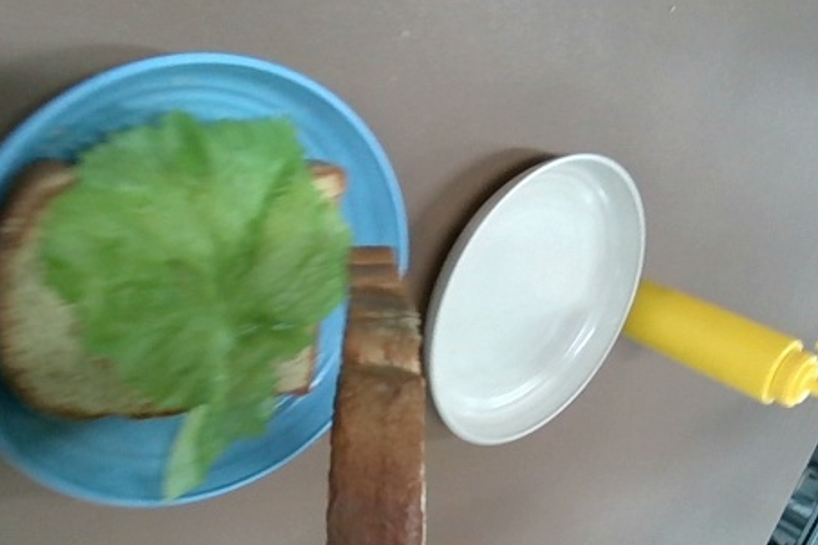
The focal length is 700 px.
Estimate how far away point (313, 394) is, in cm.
37.7
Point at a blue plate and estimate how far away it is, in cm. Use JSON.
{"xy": [107, 459], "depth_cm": 31.4}
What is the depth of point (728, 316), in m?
0.532
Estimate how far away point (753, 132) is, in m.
0.598
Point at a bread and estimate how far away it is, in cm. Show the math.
Location: (380, 403)
Endpoints: (330, 449), (422, 450)
Apparent span = √((422 − 330)² + (450 − 449)²) = 92 px
Physical span ≈ 1.7 cm
Depth = focal length × physical span / apparent span = 700 × 1.7 / 92 = 12.9 cm
